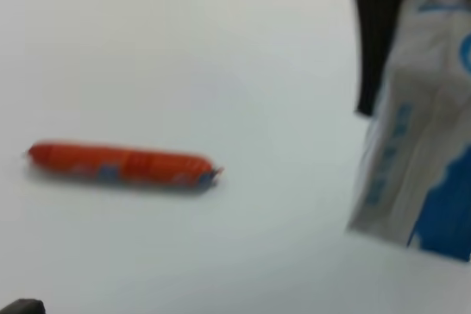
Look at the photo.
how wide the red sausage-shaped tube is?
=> Around 0.029 metres, I'd say.
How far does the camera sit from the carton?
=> 0.154 metres from the camera.
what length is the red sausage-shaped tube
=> About 0.166 metres, I think.
